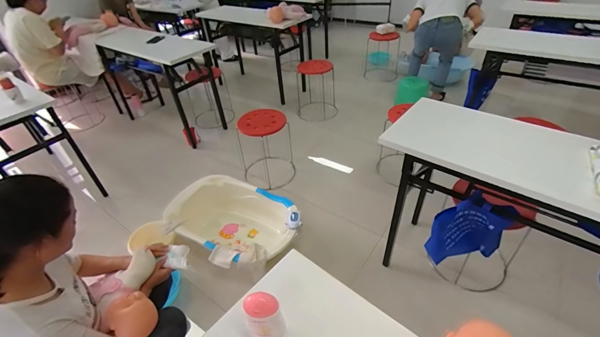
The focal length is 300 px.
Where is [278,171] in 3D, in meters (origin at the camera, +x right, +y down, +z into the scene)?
(-0.149, 0.023, 2.074)

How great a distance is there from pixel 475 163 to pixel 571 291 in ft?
2.637

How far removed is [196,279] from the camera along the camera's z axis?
151.1 cm

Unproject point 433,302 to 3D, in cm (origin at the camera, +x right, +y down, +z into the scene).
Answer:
(62.8, 63.4, 141.7)

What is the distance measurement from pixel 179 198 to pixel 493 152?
58.67 inches

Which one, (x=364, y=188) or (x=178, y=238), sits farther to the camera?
(x=364, y=188)

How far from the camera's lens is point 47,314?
711 mm

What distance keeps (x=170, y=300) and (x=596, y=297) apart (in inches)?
72.28

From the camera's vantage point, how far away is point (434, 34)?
2308mm

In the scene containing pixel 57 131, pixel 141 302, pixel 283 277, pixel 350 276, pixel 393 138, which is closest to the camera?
pixel 283 277

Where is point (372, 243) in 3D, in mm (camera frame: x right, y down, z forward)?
(386, 403, 1612)

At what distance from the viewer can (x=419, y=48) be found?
246.1cm

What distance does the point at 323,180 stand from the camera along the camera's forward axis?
2025mm

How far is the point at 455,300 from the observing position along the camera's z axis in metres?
1.410

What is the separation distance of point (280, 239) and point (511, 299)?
1088 millimetres

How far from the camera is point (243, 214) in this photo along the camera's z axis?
1.743m

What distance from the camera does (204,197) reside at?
5.617 ft

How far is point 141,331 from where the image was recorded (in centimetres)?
86.7

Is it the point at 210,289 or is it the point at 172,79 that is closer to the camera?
the point at 210,289

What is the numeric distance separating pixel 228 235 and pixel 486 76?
187.7cm

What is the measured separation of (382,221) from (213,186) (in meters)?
0.986

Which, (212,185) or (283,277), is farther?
(212,185)

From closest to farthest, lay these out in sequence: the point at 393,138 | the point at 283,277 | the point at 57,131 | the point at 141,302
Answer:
the point at 283,277, the point at 141,302, the point at 393,138, the point at 57,131
